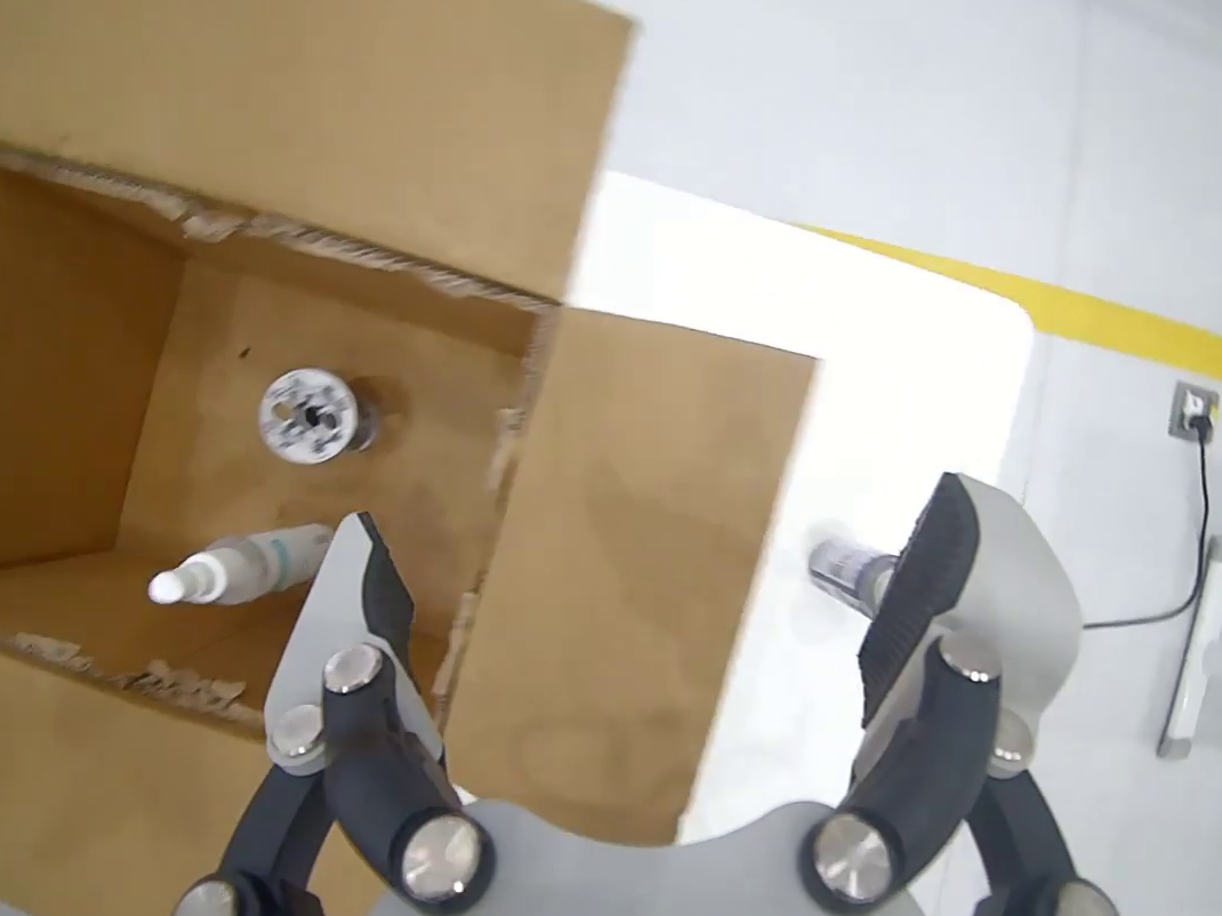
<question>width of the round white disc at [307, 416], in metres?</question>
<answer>I'd say 0.062 metres.</answer>
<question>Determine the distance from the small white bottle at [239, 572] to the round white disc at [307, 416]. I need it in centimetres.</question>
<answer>My estimate is 9.8 centimetres.</answer>
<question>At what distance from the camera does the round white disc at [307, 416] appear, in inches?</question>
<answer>Looks like 13.2 inches.</answer>
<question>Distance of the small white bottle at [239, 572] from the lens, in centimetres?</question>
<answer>The small white bottle at [239, 572] sits about 29.2 centimetres away.</answer>
